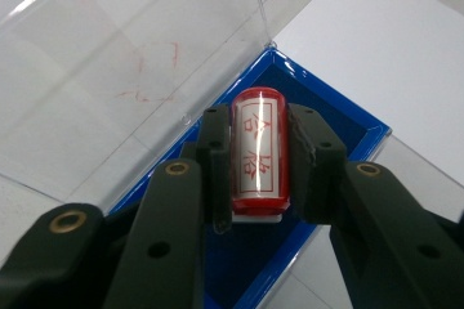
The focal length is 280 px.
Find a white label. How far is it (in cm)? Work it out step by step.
Location: (259, 151)
Edge pixels: (257, 99), (257, 197)
Span in pixels = 197 - 99 = 98 px
Physical span ≈ 3.7 cm
Depth = focal length × physical span / span in pixels = 280 × 3.7 / 98 = 10.6 cm
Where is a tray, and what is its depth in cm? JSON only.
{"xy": [346, 121], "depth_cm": 15.4}
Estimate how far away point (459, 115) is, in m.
0.168
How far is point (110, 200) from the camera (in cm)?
15.7
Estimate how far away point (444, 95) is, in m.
0.172
